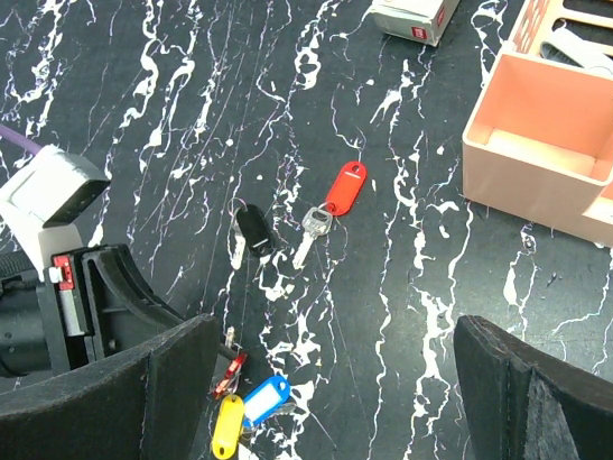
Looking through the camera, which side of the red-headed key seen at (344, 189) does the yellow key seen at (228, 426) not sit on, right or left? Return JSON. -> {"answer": "right"}
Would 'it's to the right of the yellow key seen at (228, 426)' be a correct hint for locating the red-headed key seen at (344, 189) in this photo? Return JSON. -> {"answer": "yes"}
